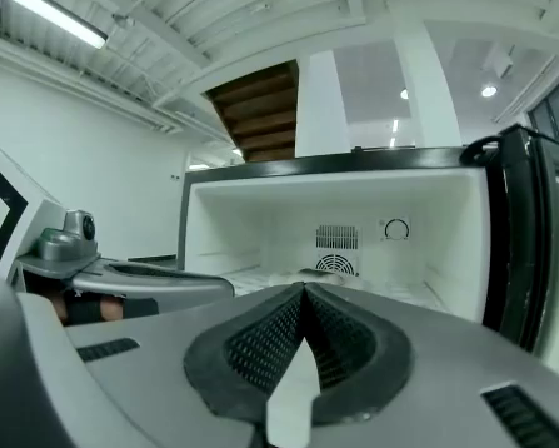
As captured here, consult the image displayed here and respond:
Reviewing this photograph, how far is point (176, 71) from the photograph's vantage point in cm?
210.1

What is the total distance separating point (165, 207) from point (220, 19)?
3491 millimetres

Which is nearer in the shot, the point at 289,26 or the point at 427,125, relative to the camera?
the point at 427,125

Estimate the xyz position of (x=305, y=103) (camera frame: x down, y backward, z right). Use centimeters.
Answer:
(-119.7, -161.2, 24.5)

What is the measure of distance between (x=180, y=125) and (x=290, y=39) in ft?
8.783

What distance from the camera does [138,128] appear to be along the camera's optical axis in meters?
2.895

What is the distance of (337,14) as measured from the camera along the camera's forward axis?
3.674 ft

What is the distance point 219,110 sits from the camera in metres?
2.680

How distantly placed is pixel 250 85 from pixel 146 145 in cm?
244.3

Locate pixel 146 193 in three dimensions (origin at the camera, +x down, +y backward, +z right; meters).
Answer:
(-0.505, -3.327, -2.619)

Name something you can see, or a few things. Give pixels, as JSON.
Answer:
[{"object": "fridge door", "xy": [549, 254]}]

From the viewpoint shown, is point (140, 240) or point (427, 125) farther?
point (140, 240)

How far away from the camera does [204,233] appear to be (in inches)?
15.55

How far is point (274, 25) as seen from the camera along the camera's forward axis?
137.2 cm

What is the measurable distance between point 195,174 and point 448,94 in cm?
155.7

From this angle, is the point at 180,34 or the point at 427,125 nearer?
the point at 427,125

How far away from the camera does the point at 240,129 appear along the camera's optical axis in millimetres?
2943

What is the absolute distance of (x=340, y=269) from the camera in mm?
413
